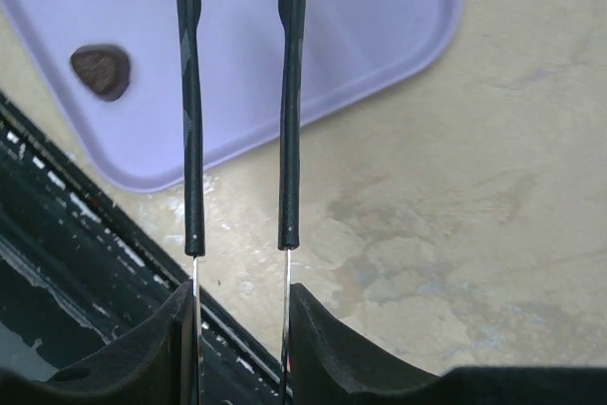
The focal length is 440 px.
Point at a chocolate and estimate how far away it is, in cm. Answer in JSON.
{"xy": [100, 62], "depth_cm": 23.5}
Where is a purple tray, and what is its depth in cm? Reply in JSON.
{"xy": [372, 39], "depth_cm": 23.4}
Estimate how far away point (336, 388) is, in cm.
6.4
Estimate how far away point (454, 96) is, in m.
0.245
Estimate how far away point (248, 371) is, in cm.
31.7
